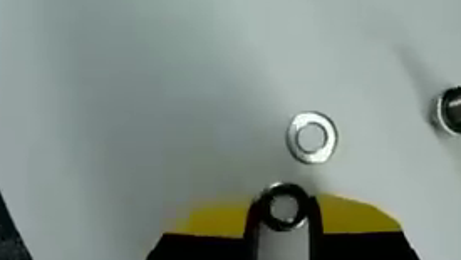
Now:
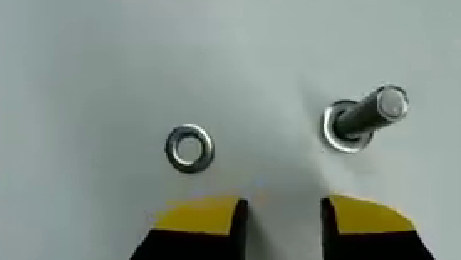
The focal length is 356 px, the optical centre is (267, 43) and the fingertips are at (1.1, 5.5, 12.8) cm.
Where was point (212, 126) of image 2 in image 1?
[333, 112]
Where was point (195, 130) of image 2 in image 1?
[319, 119]
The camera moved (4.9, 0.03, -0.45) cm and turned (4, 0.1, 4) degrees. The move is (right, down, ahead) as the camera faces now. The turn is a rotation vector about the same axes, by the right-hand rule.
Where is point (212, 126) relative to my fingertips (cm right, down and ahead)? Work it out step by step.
Match in image 1: (333, 112)
Lens distortion: small
Without the rotation = (333, 112) rotated by (-4, -0.1, -4) degrees = (339, 133)
Parallax in x = 339 − 212 = 127 px
Pixels from centre = 339 − 267 = 72 px
Depth = (focal length × move right − pixels from centre × move ahead) ÷ parallax = (356 × 4.9 − 72 × (-0.45)) ÷ 127 = (1744.4 − (-32.4)) ÷ 127 = 1776.8 ÷ 127 = 14.0 cm
Right of the camera = (x − centre x) × depth ÷ focal length = (212 − 267) × 14.0 ÷ 356 = -2.2 cm
Down from the camera = (y − centre y) × depth ÷ focal length = (126 − 43) × 14.0 ÷ 356 = 3.3 cm
From the fingertips = (right, down, depth) − fingertips = (-2.2, 3.3, 14.0) − (1.1, 5.5, 12.8) = (-3.3, -2.2, 1.2) cm
Between the fingers? no
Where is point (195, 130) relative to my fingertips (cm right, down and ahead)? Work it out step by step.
Match in image 1: (319, 119)
Lens distortion: small
Without the rotation = (319, 119) rotated by (-4, -0.1, -4) degrees = (325, 141)
Parallax in x = 325 − 195 = 130 px
Pixels from centre = 325 − 267 = 58 px
Depth = (focal length × move right − pixels from centre × move ahead) ÷ parallax = (356 × 4.9 − 58 × (-0.45)) ÷ 130 = (1744.4 − (-26.1)) ÷ 130 = 1770.5 ÷ 130 = 13.6 cm
Right of the camera ≈ -2.9 cm
Down from the camera ≈ 3.5 cm
From the fingertips = (right, down, depth) − fingertips = (-2.9, 3.5, 13.6) − (1.1, 5.5, 12.8) = (-4.0, -2.0, 0.8) cm
Between the fingers? no
